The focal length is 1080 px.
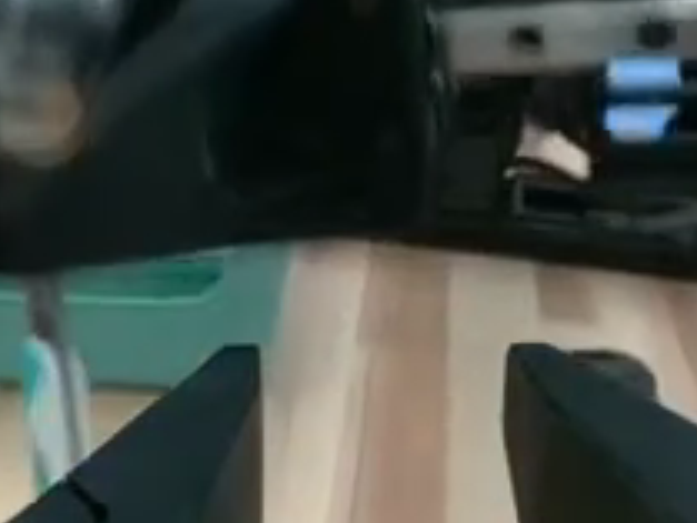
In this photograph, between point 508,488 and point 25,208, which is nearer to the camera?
point 25,208

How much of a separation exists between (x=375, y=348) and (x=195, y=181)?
0.354m

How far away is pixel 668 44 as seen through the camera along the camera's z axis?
0.173 metres

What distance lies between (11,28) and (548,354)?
65 millimetres

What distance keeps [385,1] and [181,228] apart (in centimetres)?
4.9

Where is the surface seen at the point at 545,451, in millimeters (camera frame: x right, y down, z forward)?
(17, 16, 94)

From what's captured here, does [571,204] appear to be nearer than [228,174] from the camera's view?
No

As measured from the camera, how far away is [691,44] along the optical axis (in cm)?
17.3

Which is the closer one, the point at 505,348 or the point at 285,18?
the point at 285,18

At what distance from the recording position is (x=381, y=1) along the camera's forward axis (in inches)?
6.35

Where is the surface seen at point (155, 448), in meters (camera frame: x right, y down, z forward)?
(-0.014, 0.014, 0.080)

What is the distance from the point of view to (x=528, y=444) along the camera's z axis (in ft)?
0.322

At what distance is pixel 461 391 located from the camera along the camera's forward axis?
1.539 feet

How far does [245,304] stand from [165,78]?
301 millimetres

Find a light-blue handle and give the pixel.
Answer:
[48,391]

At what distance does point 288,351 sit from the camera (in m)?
0.480

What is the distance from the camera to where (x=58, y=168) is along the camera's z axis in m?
0.122

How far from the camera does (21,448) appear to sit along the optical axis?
406 millimetres
